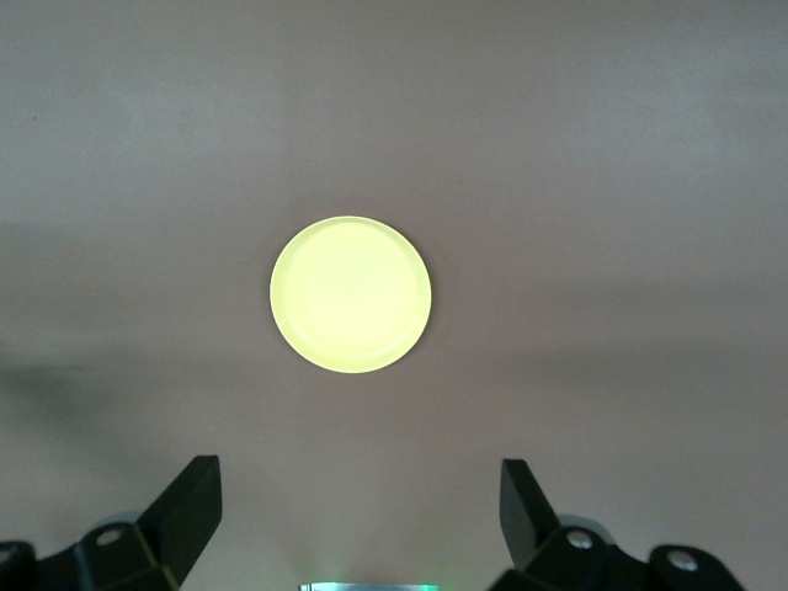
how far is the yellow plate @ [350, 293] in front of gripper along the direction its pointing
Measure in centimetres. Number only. 40.3
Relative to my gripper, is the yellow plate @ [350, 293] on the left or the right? left
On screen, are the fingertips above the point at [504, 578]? yes
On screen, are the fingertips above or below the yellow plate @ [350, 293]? below
